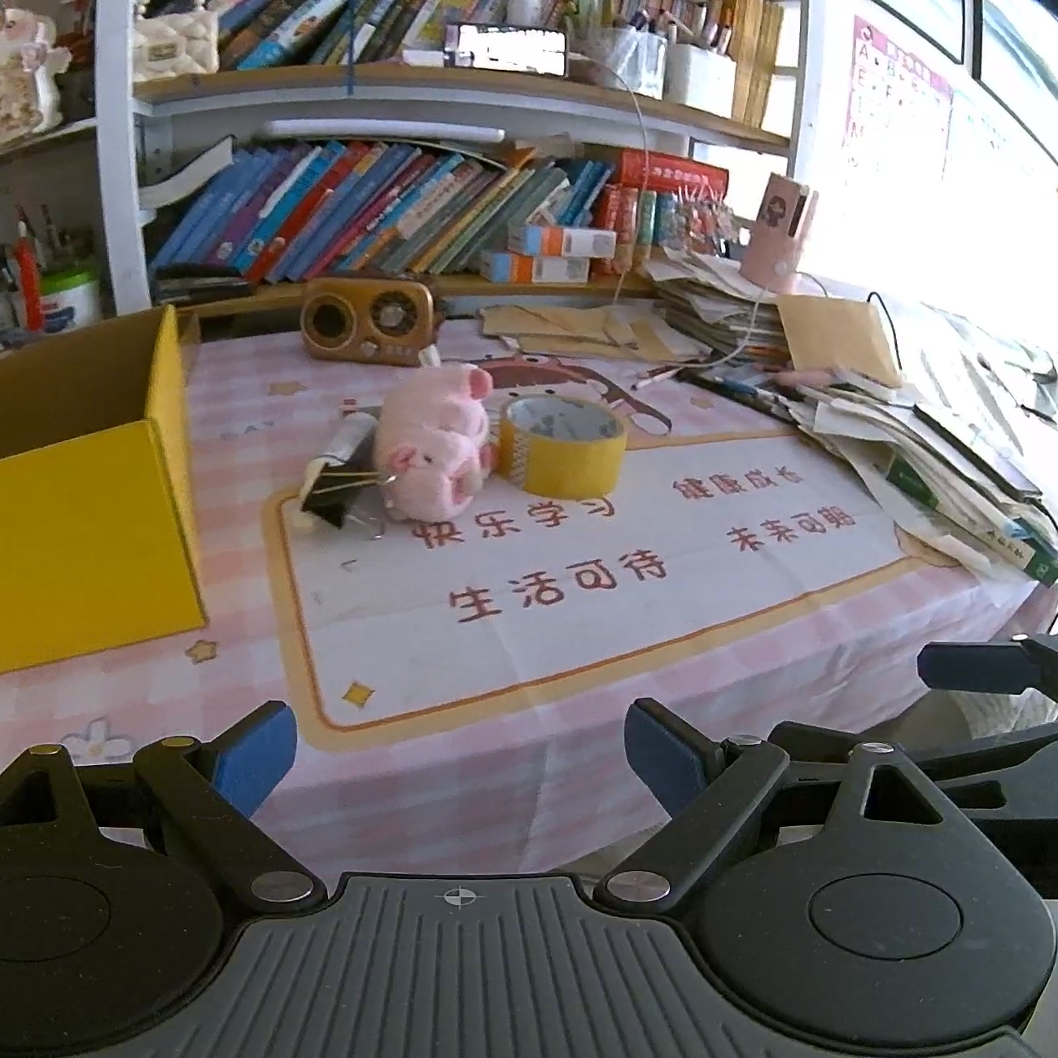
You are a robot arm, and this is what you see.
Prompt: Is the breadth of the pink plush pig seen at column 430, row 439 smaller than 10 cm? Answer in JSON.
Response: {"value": true}

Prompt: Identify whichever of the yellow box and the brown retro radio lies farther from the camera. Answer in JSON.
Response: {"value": "brown retro radio"}

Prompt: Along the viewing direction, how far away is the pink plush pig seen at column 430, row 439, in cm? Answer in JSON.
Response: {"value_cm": 34.6}

